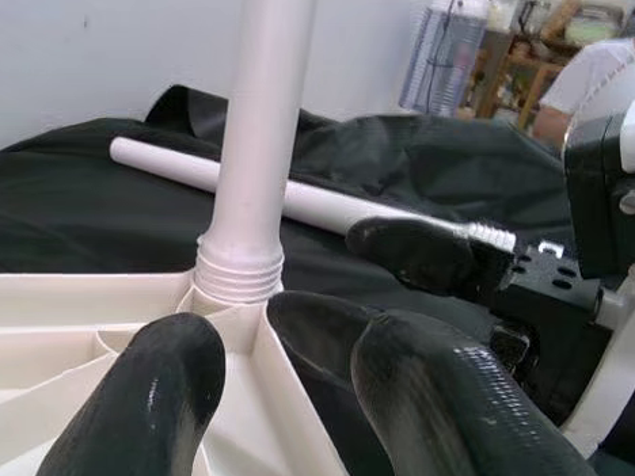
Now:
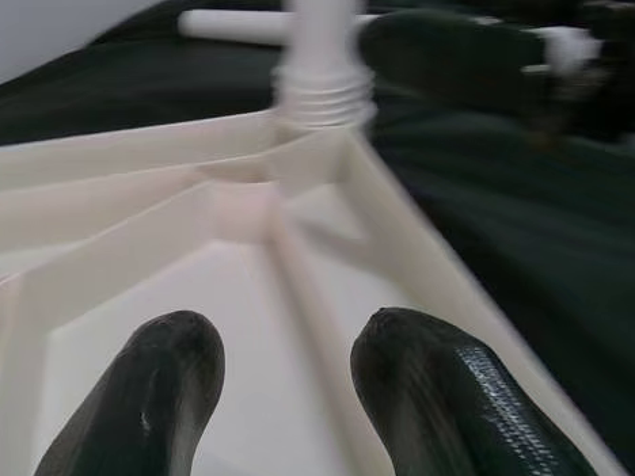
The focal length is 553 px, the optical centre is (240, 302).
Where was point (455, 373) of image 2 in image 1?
on the gripper
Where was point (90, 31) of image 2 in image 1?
[11, 139]
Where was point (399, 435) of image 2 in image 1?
on the gripper
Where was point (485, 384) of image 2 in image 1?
on the gripper
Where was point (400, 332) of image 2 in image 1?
on the gripper
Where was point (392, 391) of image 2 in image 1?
on the gripper
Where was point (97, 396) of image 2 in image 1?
on the gripper
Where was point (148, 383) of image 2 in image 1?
on the gripper
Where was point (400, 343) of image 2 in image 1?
on the gripper
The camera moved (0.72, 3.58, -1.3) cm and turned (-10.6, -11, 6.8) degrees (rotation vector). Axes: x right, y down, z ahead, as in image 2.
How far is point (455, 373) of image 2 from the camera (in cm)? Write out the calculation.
Match in image 1: it moves with the camera, so can't triangulate
Depth by eye: about 6.9 cm
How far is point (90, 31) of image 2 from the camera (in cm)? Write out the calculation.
Match in image 1: (11, 139)
Lens distortion: small
Corrected for the turn = (11, 139) rotated by (10.6, 11, -6.8) degrees = (93, 58)
Disparity in y = 58 - 31 = 27 px
Pixels from centre = 58 - 302 = -244 px
Depth = (focal length * move down - pixels from centre * move ahead) / disparity = (553 * 3.58 - (-244) * (-1.3)) / 27 = (1979.74 - 317.2) / 27 = 1662.54 / 27 = 61.6 cm
